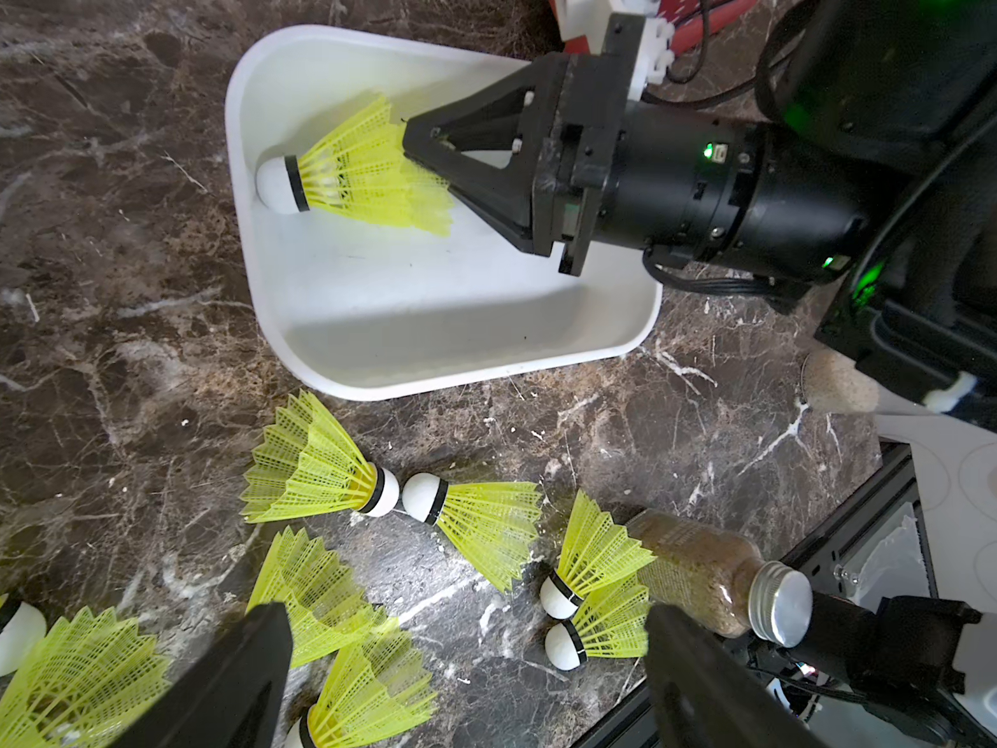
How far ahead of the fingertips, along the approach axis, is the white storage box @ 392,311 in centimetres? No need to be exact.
20 centimeters.
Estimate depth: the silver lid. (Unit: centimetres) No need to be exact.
25 centimeters.
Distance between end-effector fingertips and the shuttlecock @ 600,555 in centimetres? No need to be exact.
21 centimeters.
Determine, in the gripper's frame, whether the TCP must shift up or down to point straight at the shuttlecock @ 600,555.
Down.
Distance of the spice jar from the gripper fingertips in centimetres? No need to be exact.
25 centimeters.
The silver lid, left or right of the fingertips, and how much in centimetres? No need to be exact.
18 centimeters right.
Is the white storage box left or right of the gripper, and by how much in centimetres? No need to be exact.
5 centimeters left.
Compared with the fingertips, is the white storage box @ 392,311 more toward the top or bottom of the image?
Top.
